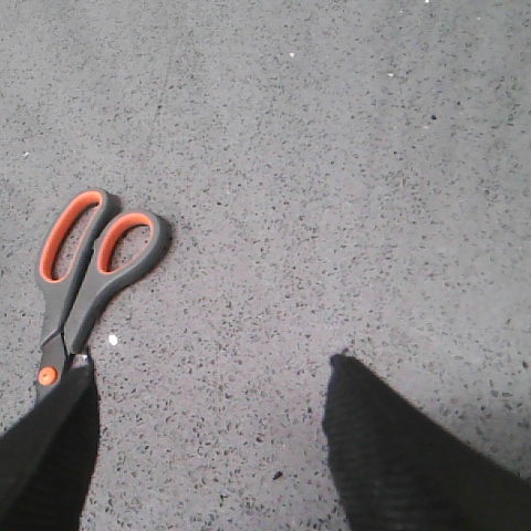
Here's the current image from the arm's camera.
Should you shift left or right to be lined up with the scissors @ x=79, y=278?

left

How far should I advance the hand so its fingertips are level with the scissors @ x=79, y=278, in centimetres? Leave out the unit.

19.3

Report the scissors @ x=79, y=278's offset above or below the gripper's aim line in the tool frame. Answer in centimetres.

down 5.3

